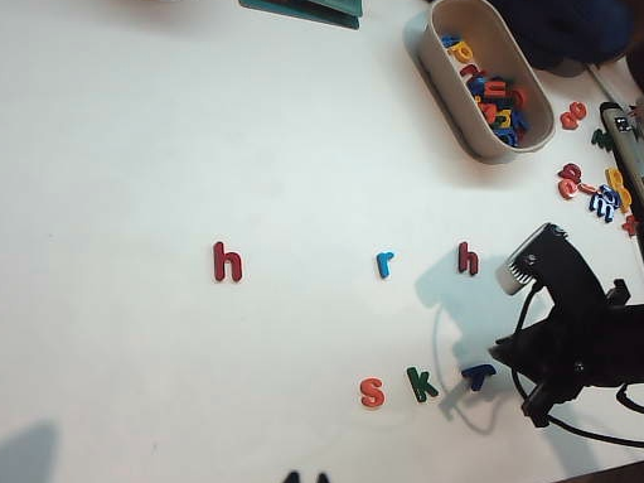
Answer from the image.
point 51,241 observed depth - 42 cm
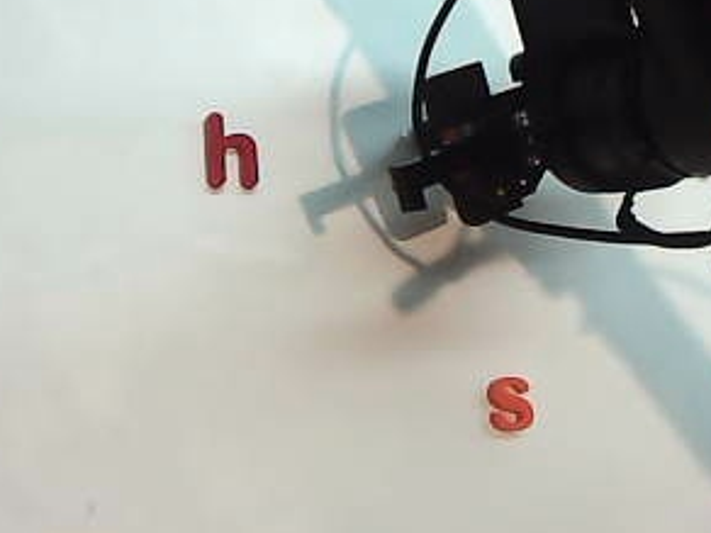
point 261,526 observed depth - 44 cm
